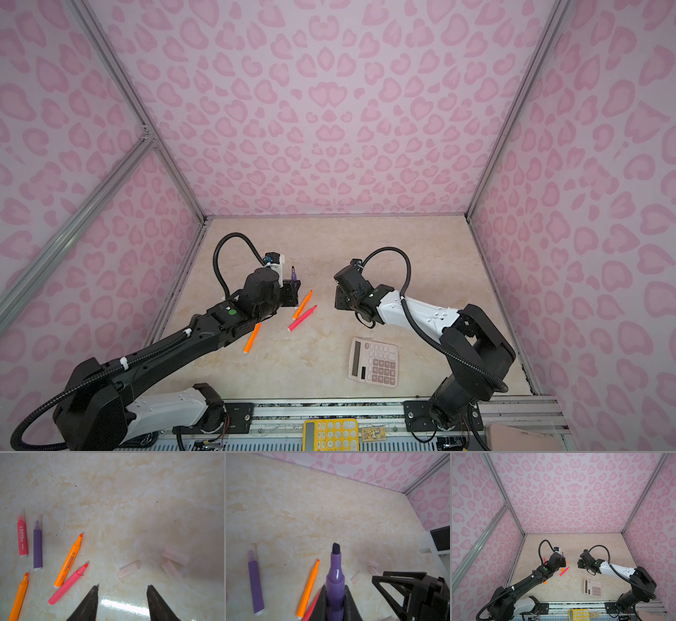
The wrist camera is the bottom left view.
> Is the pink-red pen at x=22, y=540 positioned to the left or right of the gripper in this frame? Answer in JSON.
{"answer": "left"}
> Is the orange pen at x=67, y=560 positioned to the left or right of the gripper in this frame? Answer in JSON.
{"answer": "left"}
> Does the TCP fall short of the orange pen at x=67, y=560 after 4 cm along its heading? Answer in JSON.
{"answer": true}
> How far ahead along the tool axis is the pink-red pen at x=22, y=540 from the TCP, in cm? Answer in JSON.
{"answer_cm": 17.0}
